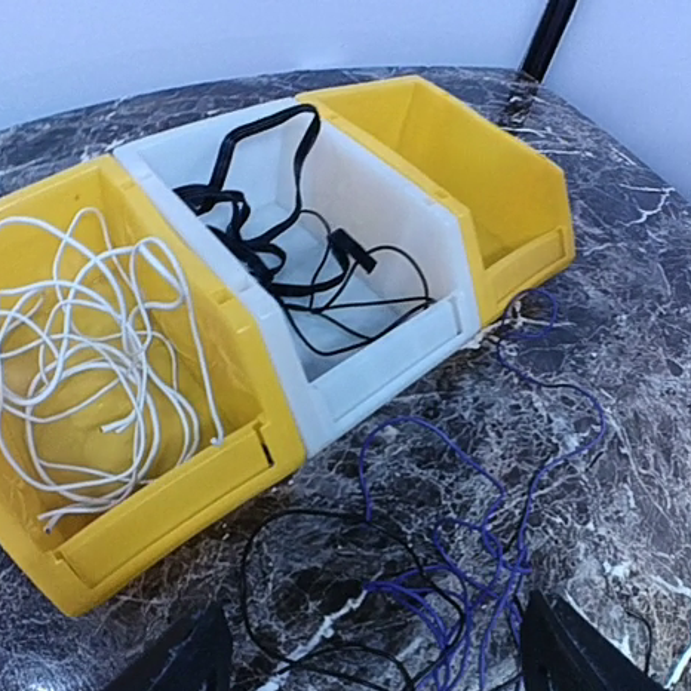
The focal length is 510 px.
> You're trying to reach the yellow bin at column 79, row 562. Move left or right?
left
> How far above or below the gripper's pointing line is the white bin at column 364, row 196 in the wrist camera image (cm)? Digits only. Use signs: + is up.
5.8
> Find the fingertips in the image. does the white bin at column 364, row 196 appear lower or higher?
Higher
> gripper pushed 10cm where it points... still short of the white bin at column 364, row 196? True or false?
True
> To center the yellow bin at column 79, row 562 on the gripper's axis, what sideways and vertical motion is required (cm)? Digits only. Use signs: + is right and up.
[-10.5, -4.2]
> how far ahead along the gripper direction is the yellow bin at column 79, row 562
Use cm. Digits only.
4.7
